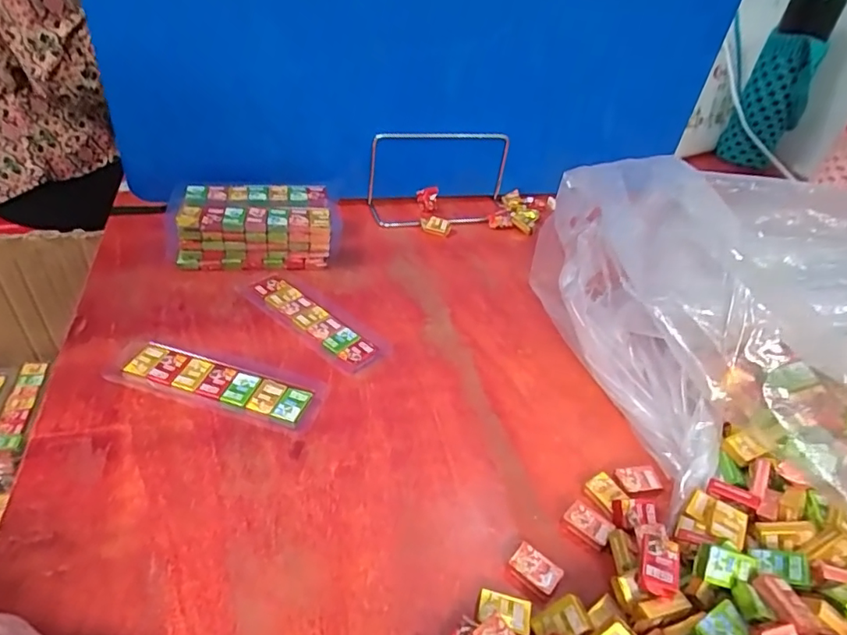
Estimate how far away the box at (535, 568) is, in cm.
27.8
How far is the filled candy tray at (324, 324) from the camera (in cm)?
41.4
